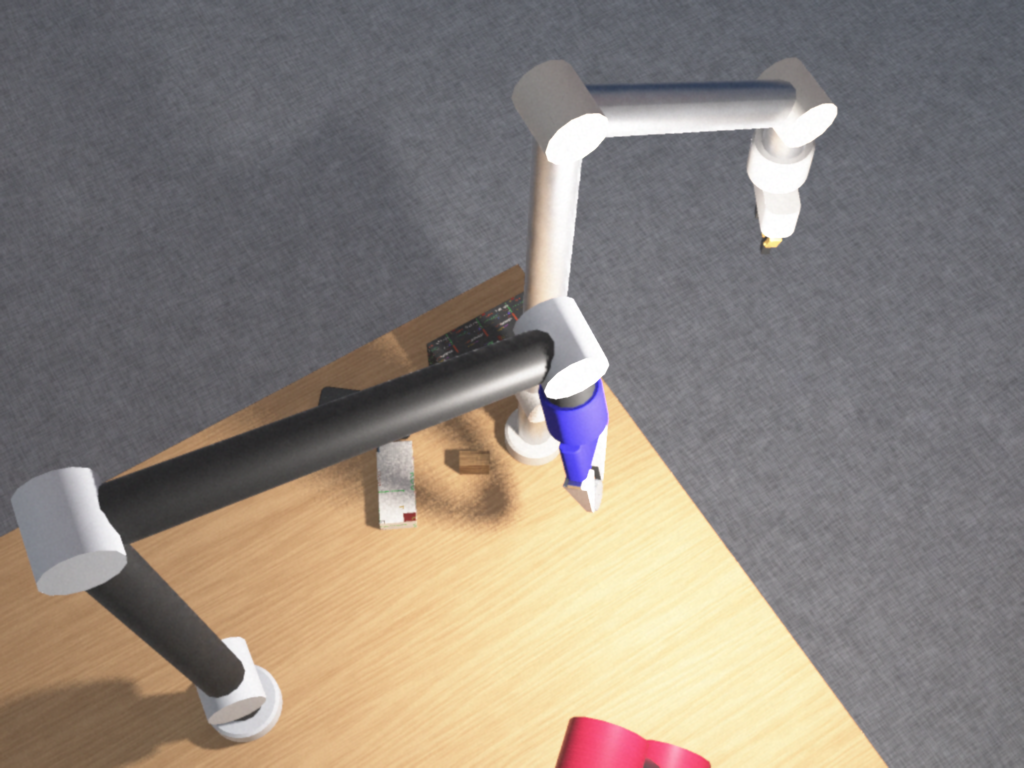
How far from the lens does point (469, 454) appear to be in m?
1.81

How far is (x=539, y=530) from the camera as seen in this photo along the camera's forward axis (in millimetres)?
1794

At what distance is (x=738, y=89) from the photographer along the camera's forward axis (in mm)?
1310

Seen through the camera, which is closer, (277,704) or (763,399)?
(277,704)

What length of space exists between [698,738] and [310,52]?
2.29m

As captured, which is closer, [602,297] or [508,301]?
[508,301]

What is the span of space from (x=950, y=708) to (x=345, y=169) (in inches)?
73.62

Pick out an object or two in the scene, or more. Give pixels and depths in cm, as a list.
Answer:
- box [396, 486]: 179.2 cm

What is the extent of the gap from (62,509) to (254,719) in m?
0.70

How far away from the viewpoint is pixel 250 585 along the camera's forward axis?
5.750ft

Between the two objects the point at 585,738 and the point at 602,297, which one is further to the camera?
the point at 602,297

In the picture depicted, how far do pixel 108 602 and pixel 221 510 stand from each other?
0.66 meters

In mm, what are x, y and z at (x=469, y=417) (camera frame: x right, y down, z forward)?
(-62, 49, 1871)

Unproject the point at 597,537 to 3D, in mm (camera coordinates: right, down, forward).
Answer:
(120, 215, 1790)

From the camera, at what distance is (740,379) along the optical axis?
293.6 cm

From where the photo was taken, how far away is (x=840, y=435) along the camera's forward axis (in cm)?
287.5

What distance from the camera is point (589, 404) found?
1.38 m

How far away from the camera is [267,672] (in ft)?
5.47
